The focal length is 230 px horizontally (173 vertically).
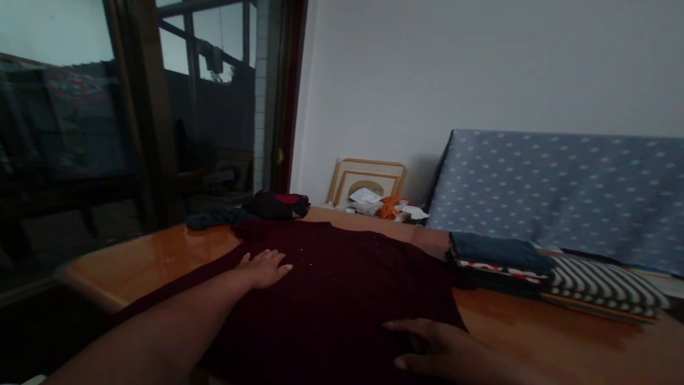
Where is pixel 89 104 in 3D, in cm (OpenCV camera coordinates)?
(-190.0, -89.6, 143.4)

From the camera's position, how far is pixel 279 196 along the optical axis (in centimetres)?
83.0

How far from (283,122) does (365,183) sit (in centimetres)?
79.1

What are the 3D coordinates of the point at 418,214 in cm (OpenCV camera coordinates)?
(43.2, 17.5, 142.4)

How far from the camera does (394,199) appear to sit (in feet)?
5.091

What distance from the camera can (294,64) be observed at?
4.338ft

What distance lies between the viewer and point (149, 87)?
2.036 ft

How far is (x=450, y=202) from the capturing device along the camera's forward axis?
1.417 m

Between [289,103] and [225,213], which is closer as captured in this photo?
[225,213]

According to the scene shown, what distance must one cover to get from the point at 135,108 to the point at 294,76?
96.0 centimetres

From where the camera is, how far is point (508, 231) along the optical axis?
1.431 m

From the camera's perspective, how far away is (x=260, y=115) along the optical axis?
1489 millimetres

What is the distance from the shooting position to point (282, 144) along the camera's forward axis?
4.878 feet

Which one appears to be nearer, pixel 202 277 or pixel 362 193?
pixel 202 277

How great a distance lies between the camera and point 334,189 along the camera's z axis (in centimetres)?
178.2

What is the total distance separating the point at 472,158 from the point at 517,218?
0.494 m

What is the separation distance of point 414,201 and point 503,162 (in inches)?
19.82

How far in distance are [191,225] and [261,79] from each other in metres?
1.349

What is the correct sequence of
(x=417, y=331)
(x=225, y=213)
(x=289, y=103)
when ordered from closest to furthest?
(x=417, y=331) < (x=225, y=213) < (x=289, y=103)

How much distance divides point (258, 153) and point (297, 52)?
80.8cm

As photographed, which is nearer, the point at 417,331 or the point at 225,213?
the point at 417,331

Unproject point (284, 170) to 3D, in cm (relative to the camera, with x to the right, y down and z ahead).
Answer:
(-40.4, -20.5, 152.5)

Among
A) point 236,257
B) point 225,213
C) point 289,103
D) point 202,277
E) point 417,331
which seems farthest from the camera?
point 289,103
